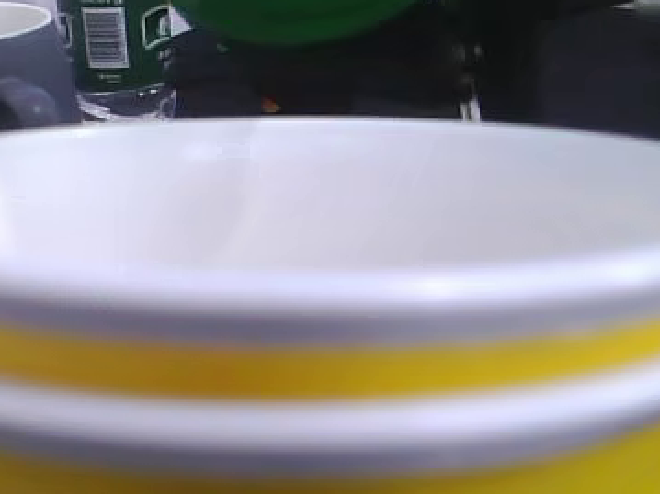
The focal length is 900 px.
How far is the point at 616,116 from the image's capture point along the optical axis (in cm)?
47.8

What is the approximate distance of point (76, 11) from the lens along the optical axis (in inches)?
16.41

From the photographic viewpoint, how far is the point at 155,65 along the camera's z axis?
1.418 feet

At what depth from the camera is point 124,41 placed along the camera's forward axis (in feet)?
1.375
